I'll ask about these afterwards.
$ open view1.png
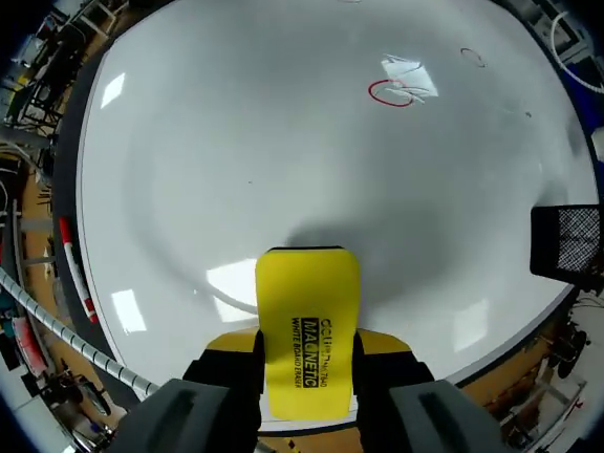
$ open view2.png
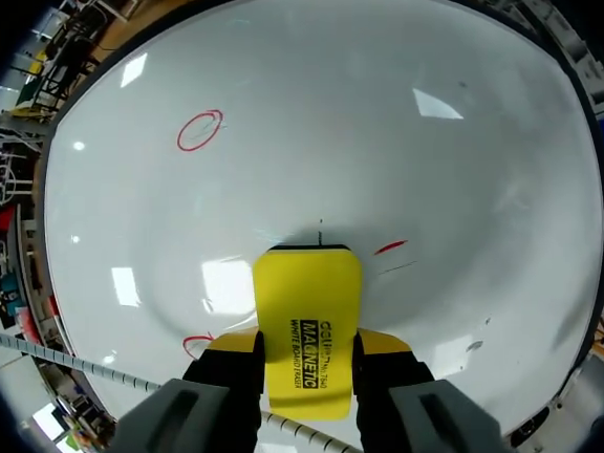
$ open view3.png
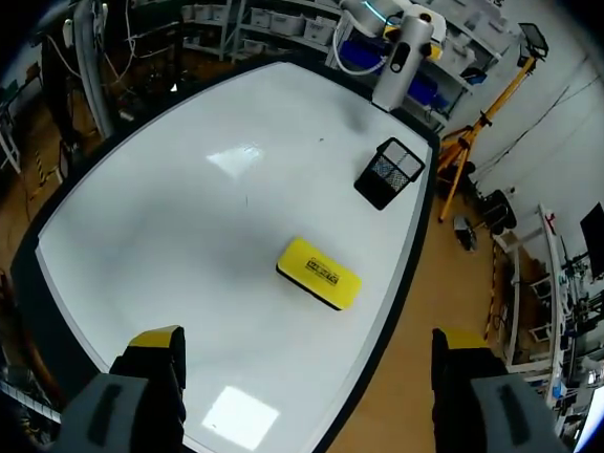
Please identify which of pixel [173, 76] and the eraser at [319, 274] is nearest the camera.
The eraser at [319, 274]

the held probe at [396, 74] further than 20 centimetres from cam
Yes

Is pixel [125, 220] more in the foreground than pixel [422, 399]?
Yes

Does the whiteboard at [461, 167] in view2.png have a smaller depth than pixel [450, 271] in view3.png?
Yes

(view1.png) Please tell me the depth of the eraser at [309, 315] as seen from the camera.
8.9 centimetres

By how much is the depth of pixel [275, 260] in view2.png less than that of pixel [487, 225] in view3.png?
122.2 centimetres

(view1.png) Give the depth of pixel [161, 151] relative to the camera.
15.5 centimetres

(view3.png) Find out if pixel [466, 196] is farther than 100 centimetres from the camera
Yes

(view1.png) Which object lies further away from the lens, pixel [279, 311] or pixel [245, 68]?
Pixel [245, 68]

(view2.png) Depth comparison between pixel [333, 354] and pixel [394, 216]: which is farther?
Pixel [394, 216]

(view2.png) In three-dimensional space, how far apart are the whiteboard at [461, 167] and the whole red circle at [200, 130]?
17.0 centimetres

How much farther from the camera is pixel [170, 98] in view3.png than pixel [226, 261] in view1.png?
25.8 centimetres

